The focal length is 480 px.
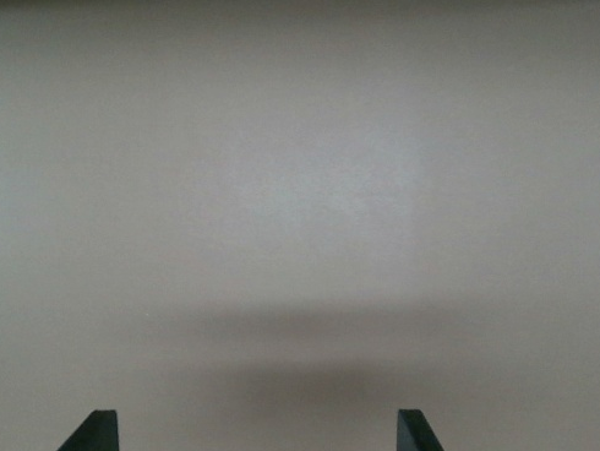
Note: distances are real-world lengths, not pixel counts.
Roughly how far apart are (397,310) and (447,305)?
4.7 centimetres

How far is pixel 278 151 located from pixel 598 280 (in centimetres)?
31.6

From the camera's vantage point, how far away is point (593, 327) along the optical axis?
0.44m

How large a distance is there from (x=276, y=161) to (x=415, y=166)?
129 mm

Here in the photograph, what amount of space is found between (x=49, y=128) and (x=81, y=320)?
0.623ft

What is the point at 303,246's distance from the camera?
1.462ft

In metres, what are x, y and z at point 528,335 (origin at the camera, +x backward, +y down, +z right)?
(-0.441, 0.102, 0.212)

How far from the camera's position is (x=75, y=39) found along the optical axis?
458mm

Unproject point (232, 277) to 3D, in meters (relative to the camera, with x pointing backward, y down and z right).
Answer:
(-0.449, 0.050, -0.065)

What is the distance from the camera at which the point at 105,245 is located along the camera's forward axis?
453 millimetres

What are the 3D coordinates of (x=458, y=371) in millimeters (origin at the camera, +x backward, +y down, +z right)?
(-445, 138, 149)

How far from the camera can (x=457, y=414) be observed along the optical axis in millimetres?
448

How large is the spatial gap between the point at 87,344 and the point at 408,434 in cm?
40.6

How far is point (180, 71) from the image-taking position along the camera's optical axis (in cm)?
45.3

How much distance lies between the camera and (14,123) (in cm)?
45.8

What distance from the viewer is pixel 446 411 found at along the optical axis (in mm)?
450

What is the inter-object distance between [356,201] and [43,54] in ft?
1.10

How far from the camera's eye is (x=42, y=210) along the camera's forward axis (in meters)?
0.46
